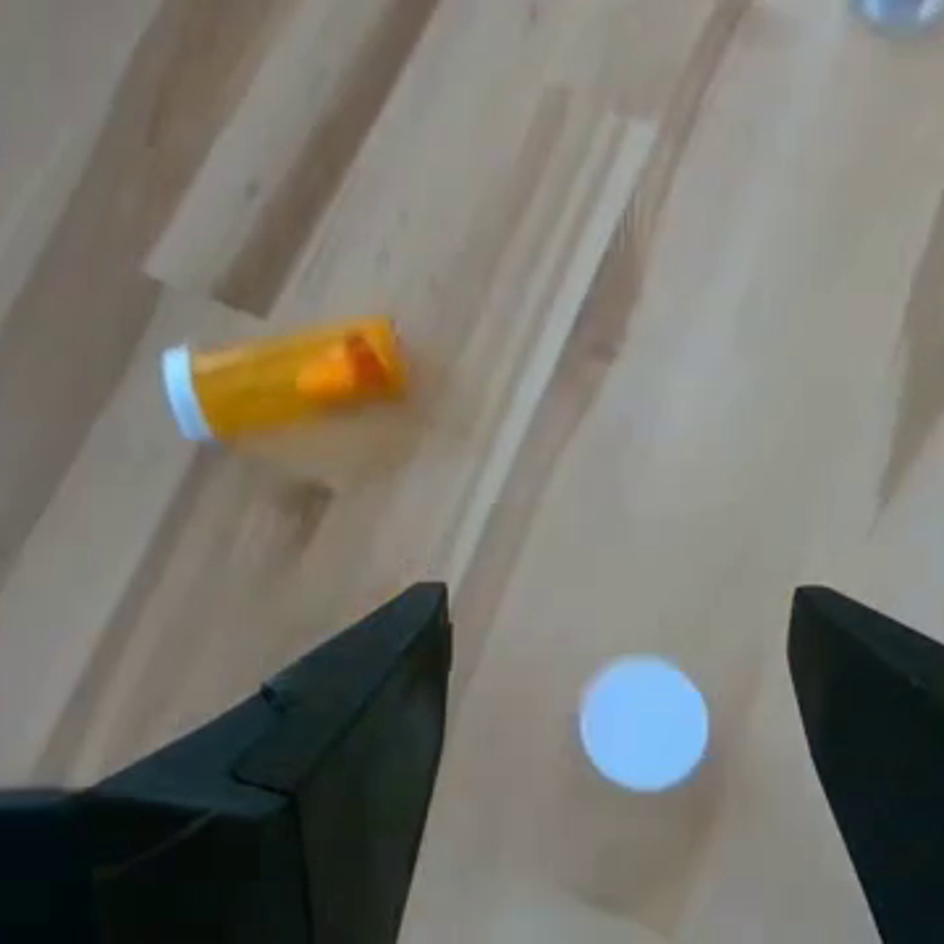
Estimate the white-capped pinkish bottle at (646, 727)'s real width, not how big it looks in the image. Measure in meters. 0.027 meters
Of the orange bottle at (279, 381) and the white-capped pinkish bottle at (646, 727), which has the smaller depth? the white-capped pinkish bottle
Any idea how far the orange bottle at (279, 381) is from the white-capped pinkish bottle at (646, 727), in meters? 0.141 meters
